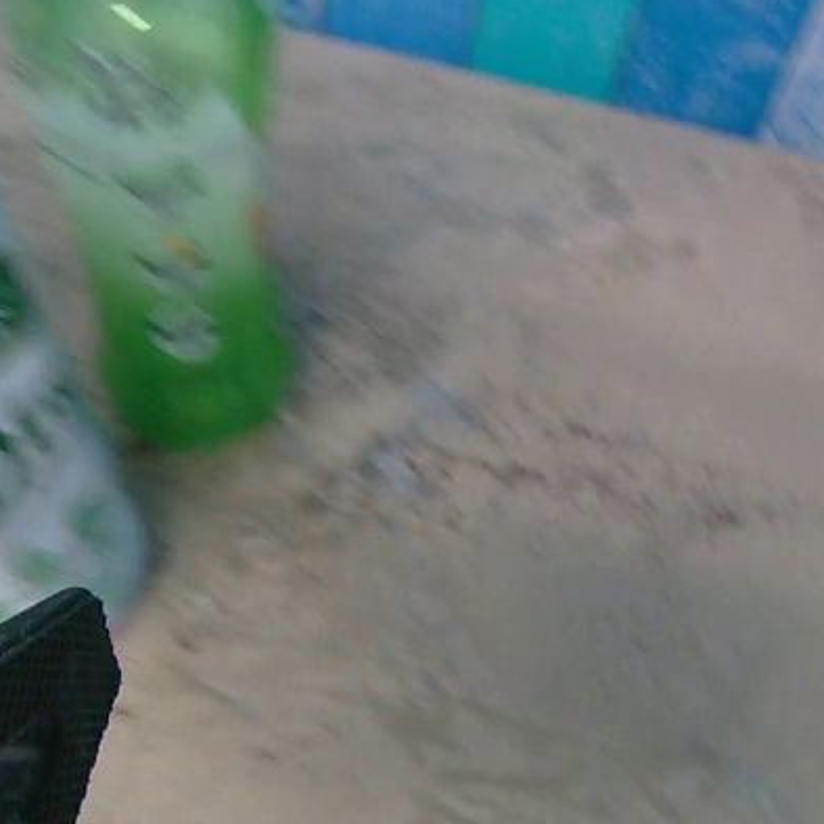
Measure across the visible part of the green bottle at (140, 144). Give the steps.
True span ~ 5.7 cm
Opposite edges: (46, 161), (269, 123)
Apparent span = sqrt((269 - 46)**2 + (161 - 123)**2) = 226 px
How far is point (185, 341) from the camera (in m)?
0.255
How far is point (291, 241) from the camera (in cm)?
38.0
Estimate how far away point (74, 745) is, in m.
0.088
